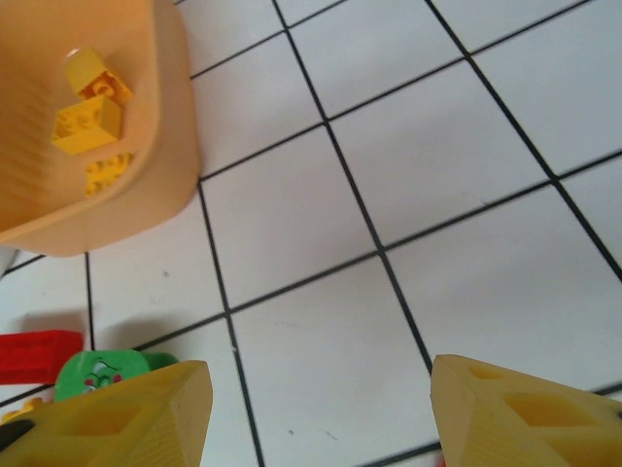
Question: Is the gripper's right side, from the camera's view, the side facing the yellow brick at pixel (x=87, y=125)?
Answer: no

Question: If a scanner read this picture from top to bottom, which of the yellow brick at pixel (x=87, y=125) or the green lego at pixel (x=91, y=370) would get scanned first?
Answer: the yellow brick

